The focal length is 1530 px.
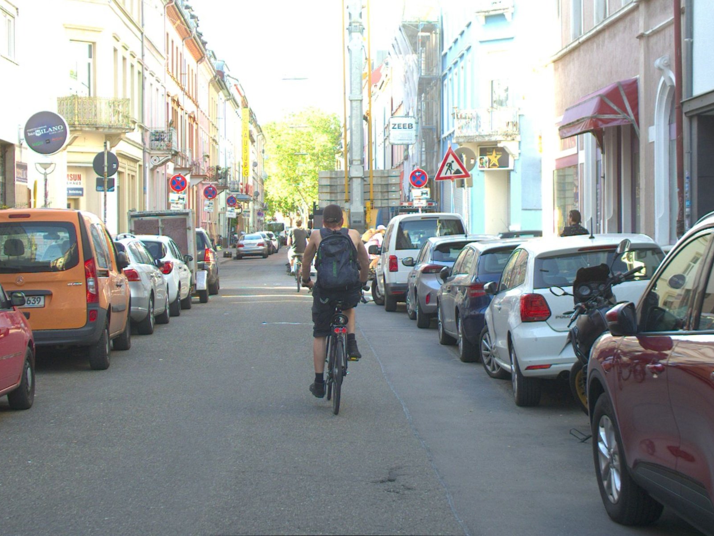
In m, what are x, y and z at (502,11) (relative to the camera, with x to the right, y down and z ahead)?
(4.69, -8.19, 49.35)

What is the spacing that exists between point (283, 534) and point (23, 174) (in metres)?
26.6

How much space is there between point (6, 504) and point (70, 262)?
7957 mm

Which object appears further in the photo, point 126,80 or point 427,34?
point 427,34

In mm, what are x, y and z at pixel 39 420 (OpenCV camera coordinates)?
(-2682, 1278, 12869)

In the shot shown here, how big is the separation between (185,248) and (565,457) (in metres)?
17.8

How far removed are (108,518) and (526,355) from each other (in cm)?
626

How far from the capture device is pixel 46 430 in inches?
478

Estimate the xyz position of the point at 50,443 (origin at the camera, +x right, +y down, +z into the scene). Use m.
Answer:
(-2.28, 1.30, 11.36)

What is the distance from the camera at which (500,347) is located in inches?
642

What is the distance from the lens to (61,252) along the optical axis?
16.6 metres

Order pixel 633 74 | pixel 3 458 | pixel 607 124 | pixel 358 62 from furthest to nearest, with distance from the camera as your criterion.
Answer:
pixel 358 62
pixel 633 74
pixel 607 124
pixel 3 458

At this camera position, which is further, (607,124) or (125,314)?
(607,124)

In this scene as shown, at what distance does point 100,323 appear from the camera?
54.0ft

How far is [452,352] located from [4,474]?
10215 mm

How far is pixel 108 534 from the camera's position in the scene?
7.94m

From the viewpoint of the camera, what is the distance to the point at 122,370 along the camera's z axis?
17189mm

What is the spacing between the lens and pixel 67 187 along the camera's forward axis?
159ft

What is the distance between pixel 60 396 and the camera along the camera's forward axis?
48.3 feet

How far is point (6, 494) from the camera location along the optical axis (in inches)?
360

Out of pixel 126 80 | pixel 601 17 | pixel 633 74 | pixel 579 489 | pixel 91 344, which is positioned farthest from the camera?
pixel 126 80

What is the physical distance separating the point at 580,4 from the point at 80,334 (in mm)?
18871

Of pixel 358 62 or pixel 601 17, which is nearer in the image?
pixel 601 17
